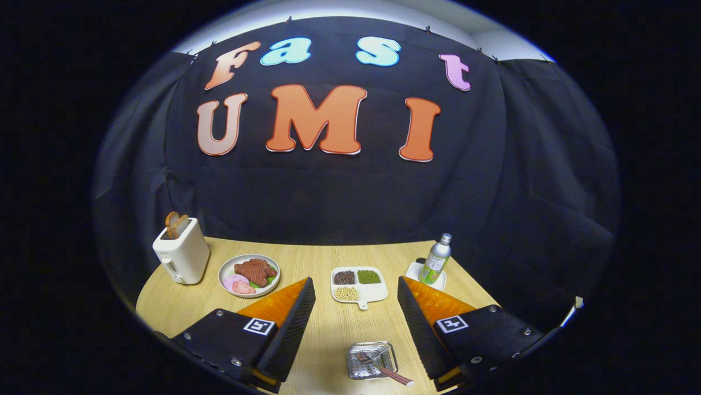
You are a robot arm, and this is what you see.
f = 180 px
Determine whether the divided dish at (x=359, y=287) is positioned at a distance of less than 20 centimeters from the camera. Yes or no?
No

Depth to pixel (x=291, y=326), please.
7.2 centimeters

Is pixel (x=341, y=202) nearer than 94 centimeters to the camera or not? Yes or no?
Yes

quick q: pixel (x=375, y=337) under 10 centimeters from the cam? Yes or no?
No

